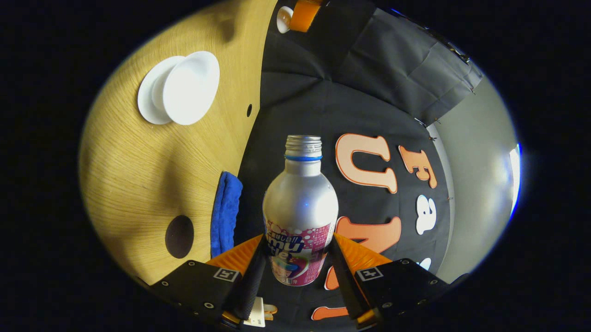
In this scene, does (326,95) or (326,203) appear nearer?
(326,203)

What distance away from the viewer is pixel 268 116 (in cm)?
61.8

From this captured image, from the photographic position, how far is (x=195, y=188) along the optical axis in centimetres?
23.3

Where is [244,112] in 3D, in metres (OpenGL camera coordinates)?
(-0.183, 0.225, -0.461)

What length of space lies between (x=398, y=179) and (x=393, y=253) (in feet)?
1.249

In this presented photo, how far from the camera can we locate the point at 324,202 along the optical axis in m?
0.096

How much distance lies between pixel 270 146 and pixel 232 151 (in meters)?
0.170

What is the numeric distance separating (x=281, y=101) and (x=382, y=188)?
61.6 centimetres

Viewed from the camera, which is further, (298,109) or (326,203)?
(298,109)

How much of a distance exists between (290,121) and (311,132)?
0.351 ft

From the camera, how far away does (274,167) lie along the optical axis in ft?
1.757

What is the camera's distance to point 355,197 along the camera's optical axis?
0.496 meters

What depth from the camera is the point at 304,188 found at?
0.313 feet

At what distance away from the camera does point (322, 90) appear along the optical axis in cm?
63.0

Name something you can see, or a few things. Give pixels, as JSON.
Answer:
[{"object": "water bottle", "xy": [300, 207]}]

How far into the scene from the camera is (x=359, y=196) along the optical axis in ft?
1.635

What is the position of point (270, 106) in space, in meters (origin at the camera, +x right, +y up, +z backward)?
(-0.124, 0.335, -0.634)

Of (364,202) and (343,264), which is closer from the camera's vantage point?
(343,264)
